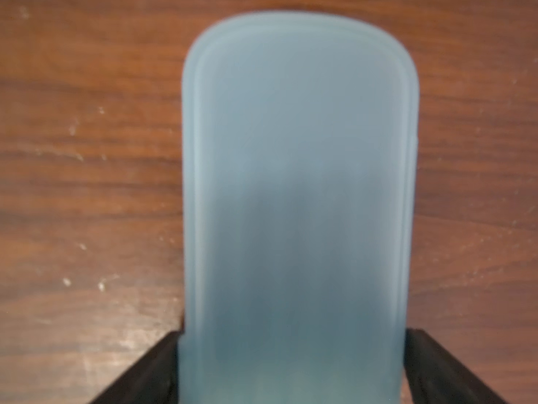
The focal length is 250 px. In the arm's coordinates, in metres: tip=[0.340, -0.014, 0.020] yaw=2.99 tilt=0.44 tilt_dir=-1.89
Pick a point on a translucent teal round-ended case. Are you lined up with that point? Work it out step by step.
Translucent teal round-ended case: at (295, 175)
Where the gripper would land: (287, 345)
Gap right in the image ≈ 0.002 m
Gap up in the image ≈ 0.060 m
Image right, in the arm's axes = (cos(yaw), sin(yaw)) = (cos(2.99), sin(2.99)) = (-0.989, 0.151)
Image up, in the arm's axes = (-sin(yaw), cos(yaw)) = (-0.151, -0.989)
Move = gap right · image right + gap up · image up = 0.002 · (-0.989, 0.151) + 0.060 · (-0.151, -0.989) = (-0.011, -0.059) m
Goal = tip + move = (0.340, -0.014) + (-0.011, -0.059) = (0.329, -0.073) m
Distance to move = √((-0.011)² + (-0.059)²) = 0.060 m
Lined up (within 0.02 m)? 0.060 ≥ 0.02, so no
